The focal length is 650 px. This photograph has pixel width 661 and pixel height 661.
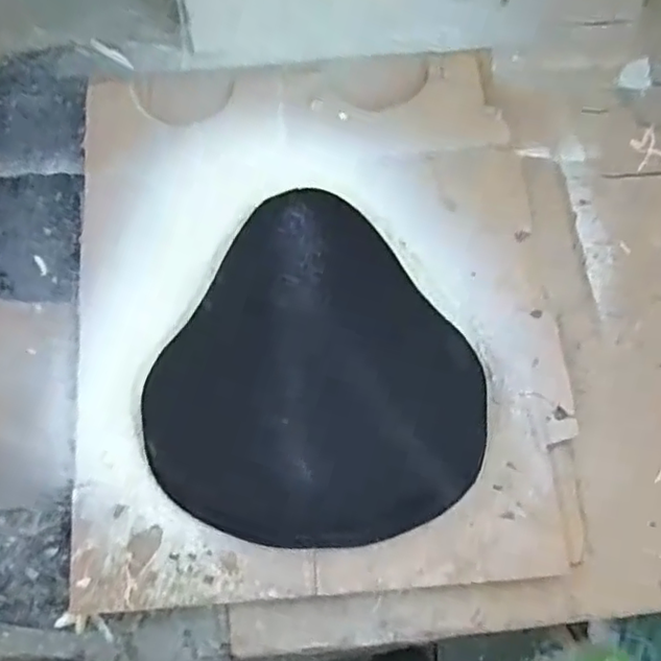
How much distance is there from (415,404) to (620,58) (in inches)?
23.51

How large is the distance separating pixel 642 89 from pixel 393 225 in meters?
0.430

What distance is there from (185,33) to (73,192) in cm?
25.3

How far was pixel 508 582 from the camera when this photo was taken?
2.010ft

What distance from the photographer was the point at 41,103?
2.678 feet

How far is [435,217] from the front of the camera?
760 mm

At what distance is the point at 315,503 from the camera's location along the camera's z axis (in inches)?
24.37

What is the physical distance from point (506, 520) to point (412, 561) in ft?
0.328

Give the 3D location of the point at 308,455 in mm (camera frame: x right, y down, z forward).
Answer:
(-21, 122, 628)

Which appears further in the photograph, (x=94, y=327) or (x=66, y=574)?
(x=94, y=327)

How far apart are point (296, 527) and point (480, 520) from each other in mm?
180

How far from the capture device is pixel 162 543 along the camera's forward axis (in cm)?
62.7

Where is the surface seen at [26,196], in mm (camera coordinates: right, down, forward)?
(-360, -158, 763)

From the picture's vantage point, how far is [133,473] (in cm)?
64.2

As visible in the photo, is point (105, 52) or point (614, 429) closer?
point (614, 429)

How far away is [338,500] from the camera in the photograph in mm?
618

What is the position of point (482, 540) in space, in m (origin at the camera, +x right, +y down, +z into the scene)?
(0.146, 0.202, 0.619)

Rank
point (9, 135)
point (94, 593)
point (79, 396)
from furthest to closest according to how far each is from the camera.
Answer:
point (9, 135) → point (79, 396) → point (94, 593)

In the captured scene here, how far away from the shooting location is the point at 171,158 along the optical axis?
0.758m

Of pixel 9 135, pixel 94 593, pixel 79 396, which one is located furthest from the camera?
pixel 9 135

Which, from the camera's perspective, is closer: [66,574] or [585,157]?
[66,574]

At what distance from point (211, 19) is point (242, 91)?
0.097 meters

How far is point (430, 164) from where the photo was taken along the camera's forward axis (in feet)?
2.569
